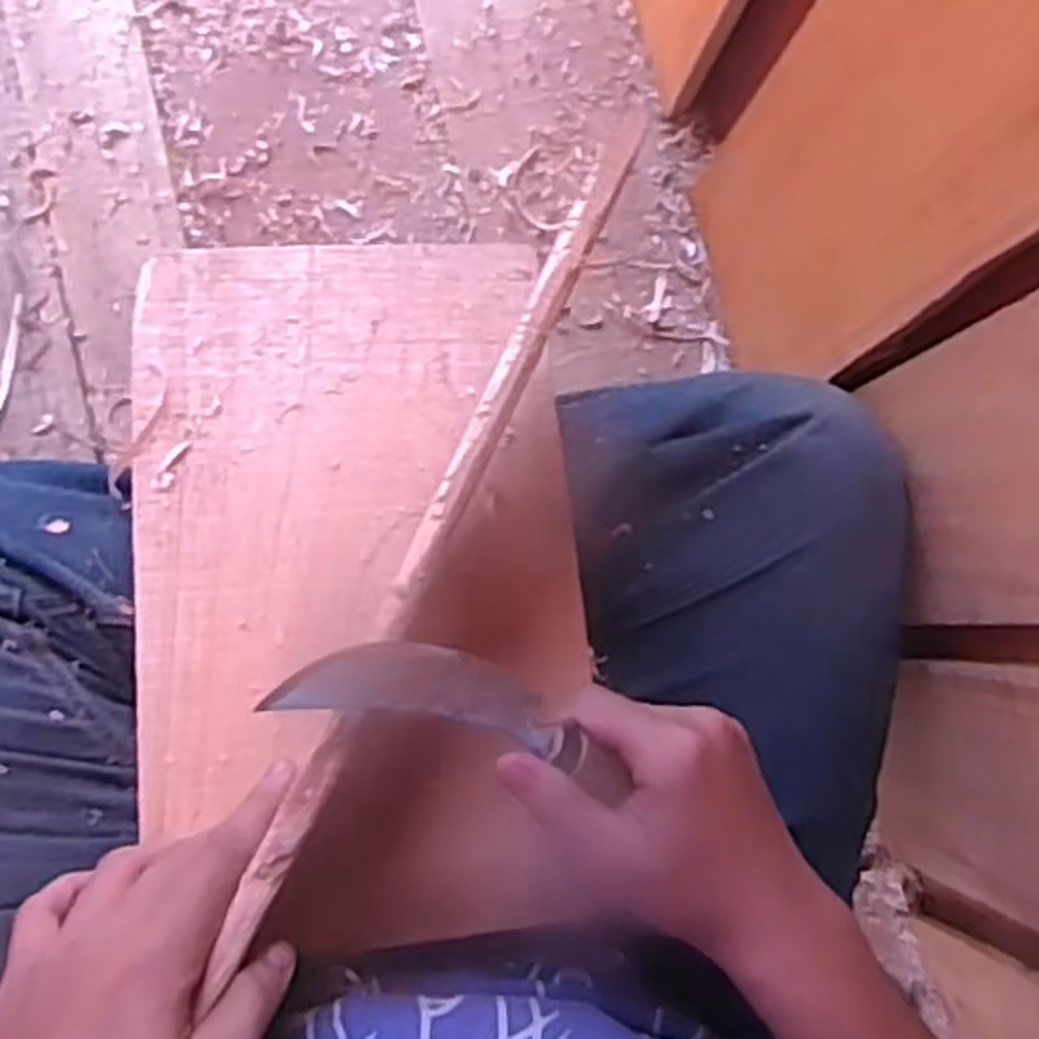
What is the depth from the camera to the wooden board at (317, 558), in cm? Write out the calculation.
Edges: (352, 247), (366, 941)
True size across the line of sight: about 31.9 cm
Size in the image = sqrt((366 - 352)^2 + (941 - 247)^2) = 694 px
Focal length: about 1070 px
Depth = focal length * true size / size in the image = 1070 * 31.9 / 694 = 49.2 cm
